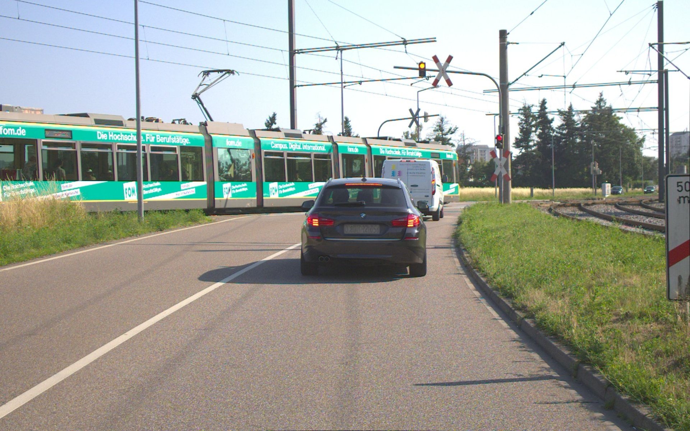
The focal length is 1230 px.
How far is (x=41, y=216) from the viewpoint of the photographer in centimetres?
2695

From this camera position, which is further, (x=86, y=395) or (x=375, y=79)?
(x=375, y=79)

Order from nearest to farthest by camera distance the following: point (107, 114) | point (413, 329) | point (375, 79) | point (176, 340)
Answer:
1. point (176, 340)
2. point (413, 329)
3. point (107, 114)
4. point (375, 79)

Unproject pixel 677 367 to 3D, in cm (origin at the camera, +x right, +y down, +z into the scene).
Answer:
(230, 107, 845)

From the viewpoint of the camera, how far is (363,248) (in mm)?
17210

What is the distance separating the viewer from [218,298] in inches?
585

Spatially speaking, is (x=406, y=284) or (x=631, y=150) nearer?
(x=631, y=150)

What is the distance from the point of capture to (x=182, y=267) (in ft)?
64.5

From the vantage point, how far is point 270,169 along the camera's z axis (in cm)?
4814

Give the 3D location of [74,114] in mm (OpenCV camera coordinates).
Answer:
(-8373, -3015, 38482)

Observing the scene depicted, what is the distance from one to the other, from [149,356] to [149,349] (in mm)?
504

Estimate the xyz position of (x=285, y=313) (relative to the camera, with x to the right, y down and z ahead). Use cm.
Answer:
(-62, 111, 1339)

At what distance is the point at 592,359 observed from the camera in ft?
30.5

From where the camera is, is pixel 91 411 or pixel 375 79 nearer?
pixel 91 411

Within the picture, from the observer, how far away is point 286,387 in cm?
882

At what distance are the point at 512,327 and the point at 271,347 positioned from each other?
2.83m

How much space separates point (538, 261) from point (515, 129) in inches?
1359

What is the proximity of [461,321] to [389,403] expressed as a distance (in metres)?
4.73

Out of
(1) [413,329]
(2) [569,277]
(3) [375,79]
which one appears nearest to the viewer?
(1) [413,329]

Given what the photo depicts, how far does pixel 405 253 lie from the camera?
56.4 feet

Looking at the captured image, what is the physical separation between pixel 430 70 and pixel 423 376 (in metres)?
39.1

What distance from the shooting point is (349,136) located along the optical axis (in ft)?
180

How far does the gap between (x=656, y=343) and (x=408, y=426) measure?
2.69 meters
